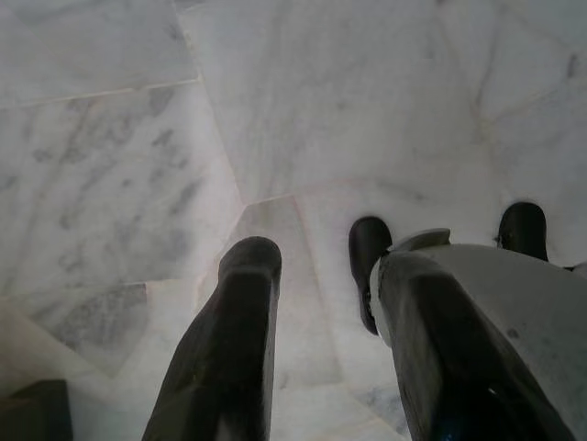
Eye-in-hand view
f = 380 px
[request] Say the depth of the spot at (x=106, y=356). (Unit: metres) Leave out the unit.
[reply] 0.67
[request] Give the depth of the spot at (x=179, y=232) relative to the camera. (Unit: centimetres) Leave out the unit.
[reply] 65
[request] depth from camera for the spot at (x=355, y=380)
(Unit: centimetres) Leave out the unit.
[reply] 65
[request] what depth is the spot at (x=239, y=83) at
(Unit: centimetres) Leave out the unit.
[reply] 62
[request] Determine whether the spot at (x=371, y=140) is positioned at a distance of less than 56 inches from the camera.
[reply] yes
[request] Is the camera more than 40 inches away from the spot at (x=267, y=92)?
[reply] no
